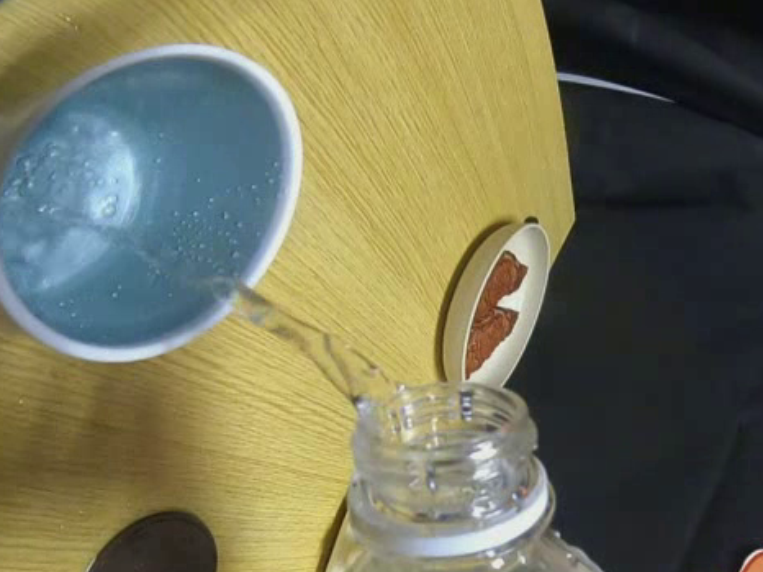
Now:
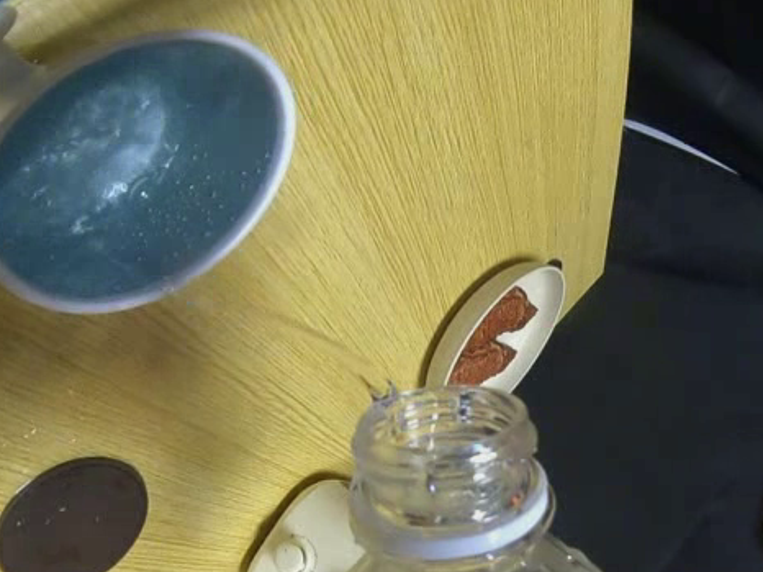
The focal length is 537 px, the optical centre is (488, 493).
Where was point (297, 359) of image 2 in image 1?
[320, 368]
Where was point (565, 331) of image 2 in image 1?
[557, 282]
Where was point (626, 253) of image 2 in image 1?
[589, 196]
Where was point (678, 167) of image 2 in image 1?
[616, 107]
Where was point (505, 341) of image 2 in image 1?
[505, 305]
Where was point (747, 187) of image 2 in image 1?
[680, 108]
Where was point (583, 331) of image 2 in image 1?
[573, 278]
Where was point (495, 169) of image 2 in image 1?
[451, 142]
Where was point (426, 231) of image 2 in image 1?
[405, 216]
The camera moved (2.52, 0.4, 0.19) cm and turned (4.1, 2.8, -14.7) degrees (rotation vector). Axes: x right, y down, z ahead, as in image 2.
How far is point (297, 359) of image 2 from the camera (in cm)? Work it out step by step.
Match in image 1: (320, 368)
Lens distortion: too large to triangulate
Depth by eye ~ 32.8 cm
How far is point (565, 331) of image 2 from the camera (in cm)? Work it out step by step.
Match in image 1: (557, 282)
Lens distortion: too large to triangulate
Depth by eye ~ 75.3 cm
